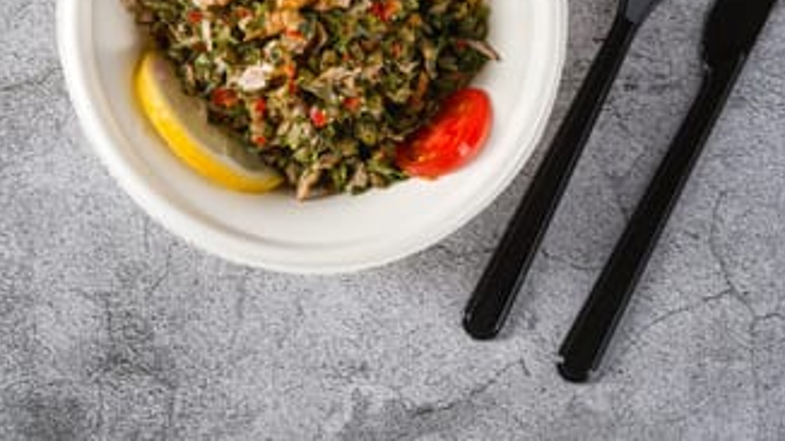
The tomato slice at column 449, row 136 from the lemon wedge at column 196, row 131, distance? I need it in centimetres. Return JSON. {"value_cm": 7.9}
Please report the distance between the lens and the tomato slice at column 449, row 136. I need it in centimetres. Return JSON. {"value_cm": 53.4}
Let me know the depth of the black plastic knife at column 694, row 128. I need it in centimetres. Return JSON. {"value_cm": 58.7}
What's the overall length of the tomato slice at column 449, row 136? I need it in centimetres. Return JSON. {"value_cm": 3.5}
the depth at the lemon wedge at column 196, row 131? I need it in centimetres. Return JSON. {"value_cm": 52.7}
